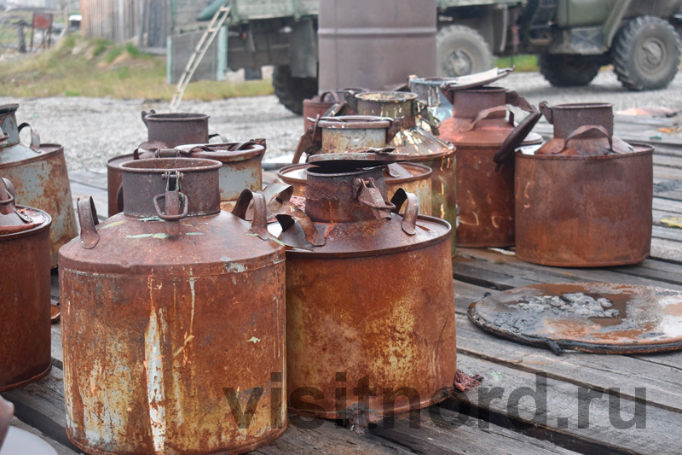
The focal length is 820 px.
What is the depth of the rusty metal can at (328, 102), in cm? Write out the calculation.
Edge pixels: (304, 131), (366, 89)
Physical size ≈ 45.9 cm
Size in pixels = sqrt((366 - 304)^2 + (131 - 89)^2) = 75 px
Depth = focal length * physical size / size in pixels = 820 * 45.9 / 75 = 501.8 cm
